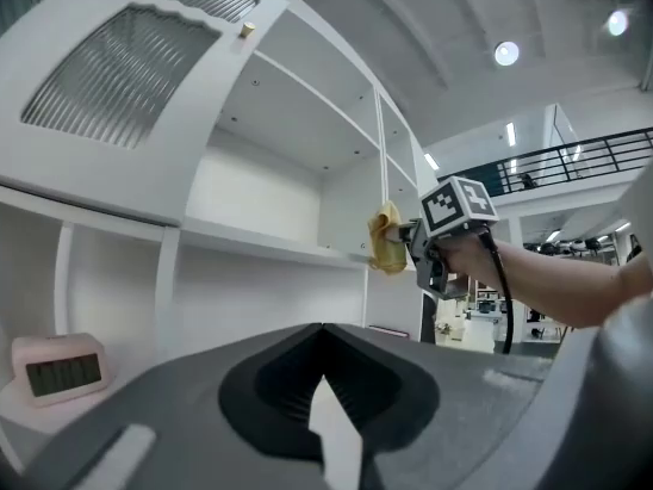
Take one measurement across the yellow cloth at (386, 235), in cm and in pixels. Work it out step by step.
Actual size ≈ 14.3 cm
Edge pixels: (386, 203), (388, 273)
Apparent size = sqrt((388 - 386)^2 + (273 - 203)^2) = 70 px
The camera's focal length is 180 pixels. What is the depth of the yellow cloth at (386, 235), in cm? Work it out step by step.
Depth = focal length * actual size / apparent size = 180 * 14.3 / 70 = 36.8 cm
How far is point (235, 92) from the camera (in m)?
0.301
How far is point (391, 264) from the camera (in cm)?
34.2
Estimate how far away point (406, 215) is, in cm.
66.3
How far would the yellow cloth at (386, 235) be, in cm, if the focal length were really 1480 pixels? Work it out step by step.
Depth = focal length * actual size / apparent size = 1480 * 14.3 / 70 = 302.3 cm
